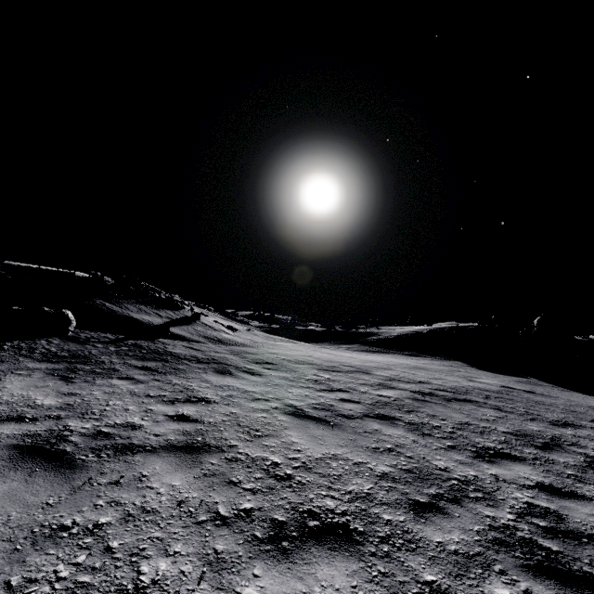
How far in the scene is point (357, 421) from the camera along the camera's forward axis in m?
6.13

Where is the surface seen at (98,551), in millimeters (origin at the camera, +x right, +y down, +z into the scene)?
(-1603, 2061, 2402)

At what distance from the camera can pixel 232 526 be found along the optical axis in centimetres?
284

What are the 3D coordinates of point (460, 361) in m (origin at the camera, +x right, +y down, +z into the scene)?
(9.98, 3.93, 18.09)

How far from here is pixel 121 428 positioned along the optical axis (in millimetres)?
4602

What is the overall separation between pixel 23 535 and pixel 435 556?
3.60 m

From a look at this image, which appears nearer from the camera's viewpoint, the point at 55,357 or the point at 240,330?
the point at 55,357

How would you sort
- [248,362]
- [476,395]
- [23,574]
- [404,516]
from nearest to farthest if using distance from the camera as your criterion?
1. [23,574]
2. [404,516]
3. [476,395]
4. [248,362]

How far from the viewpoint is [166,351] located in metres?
11.0

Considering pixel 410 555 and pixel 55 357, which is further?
pixel 55 357

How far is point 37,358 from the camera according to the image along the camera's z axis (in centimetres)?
796

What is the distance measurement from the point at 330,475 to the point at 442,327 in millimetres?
27931

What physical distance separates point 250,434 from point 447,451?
343 centimetres

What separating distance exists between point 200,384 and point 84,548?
5.31 m

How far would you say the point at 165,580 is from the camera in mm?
2225

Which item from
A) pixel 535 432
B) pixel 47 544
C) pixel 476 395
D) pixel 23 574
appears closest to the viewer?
pixel 23 574

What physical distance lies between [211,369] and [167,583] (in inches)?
299

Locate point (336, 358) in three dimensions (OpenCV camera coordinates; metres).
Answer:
(2.07, 3.24, 15.58)

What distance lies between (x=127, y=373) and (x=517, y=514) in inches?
334

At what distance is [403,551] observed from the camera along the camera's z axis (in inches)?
109

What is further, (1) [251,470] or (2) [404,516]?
(1) [251,470]

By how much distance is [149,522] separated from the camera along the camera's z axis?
277cm

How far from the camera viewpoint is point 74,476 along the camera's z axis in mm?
3309
